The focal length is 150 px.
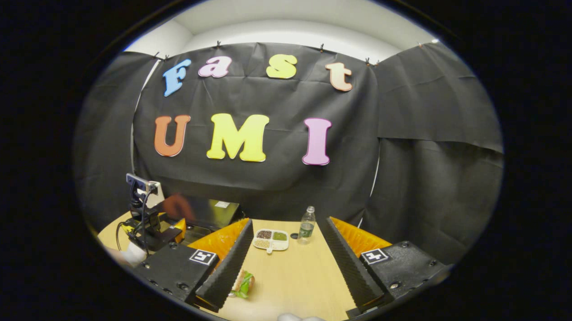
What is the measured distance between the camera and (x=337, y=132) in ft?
2.63

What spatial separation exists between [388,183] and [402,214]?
240mm

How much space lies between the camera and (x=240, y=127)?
0.78 meters

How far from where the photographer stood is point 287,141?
80.5cm

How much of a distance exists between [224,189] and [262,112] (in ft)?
1.85

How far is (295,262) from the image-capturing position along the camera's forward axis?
1.400ft

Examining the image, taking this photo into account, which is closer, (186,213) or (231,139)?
(186,213)

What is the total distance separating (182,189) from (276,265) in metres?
0.75

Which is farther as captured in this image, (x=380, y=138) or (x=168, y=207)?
(x=380, y=138)

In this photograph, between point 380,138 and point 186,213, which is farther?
point 380,138

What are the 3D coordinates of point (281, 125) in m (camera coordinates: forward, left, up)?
(0.798, 0.025, 0.227)

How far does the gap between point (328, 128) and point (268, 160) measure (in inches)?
16.14

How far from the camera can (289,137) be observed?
80.6 cm

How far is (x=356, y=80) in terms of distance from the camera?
78.3 cm

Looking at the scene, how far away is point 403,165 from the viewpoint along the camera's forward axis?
59.8 cm

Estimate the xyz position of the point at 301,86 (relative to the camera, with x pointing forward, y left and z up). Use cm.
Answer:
(77.8, -9.4, 51.8)

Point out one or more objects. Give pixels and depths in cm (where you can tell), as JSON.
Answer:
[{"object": "green label", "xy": [305, 225], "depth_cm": 54.0}, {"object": "pale wooden table", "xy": [294, 287]}]

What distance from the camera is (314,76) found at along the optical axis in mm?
775
